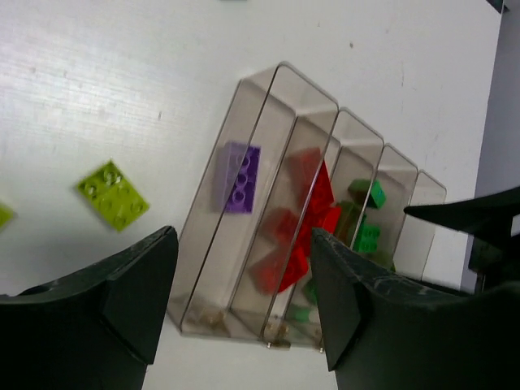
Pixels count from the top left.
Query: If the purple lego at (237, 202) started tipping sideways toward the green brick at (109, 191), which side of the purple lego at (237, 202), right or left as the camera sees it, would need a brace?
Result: Left.
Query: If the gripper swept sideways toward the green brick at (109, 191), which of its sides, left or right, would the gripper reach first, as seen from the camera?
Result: Right.
